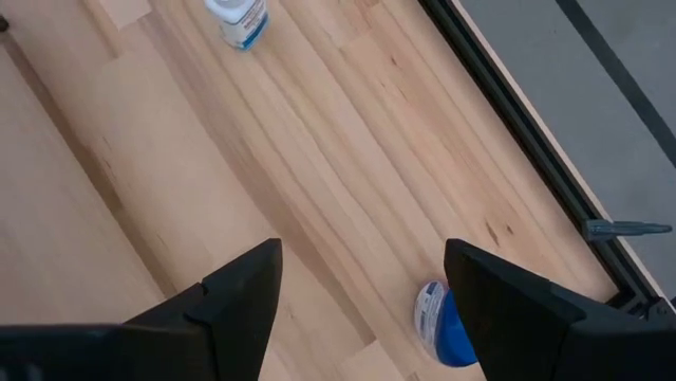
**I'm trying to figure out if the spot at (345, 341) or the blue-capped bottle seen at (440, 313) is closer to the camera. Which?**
The blue-capped bottle seen at (440, 313) is the nearer one.

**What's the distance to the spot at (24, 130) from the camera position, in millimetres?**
Estimated at 309 mm.

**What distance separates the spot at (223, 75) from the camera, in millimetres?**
The depth is 369 mm.

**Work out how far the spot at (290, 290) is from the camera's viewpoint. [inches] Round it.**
Roughly 14 in.

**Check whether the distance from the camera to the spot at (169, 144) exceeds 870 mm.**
no

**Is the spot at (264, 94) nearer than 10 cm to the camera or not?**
no

